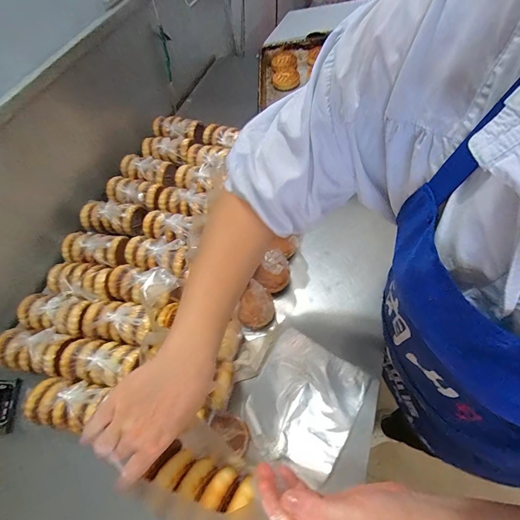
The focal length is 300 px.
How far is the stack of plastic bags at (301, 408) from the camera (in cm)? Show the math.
Edge pixels: (325, 348), (254, 462)
Actual size ≈ 24.0 cm
Size in the image = √((325 - 254)² + (462 - 348)²) = 134 px
Depth = focal length × actual size / size in the image = 300 × 24.0 / 134 = 53.7 cm
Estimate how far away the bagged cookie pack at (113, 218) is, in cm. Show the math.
Edge pixels: (79, 214), (142, 221)
Actual size ≈ 16.0 cm
Size in the image = √((142 - 79)² + (221 - 214)²) = 63 px
Depth = focal length × actual size / size in the image = 300 × 16.0 / 63 = 76.2 cm
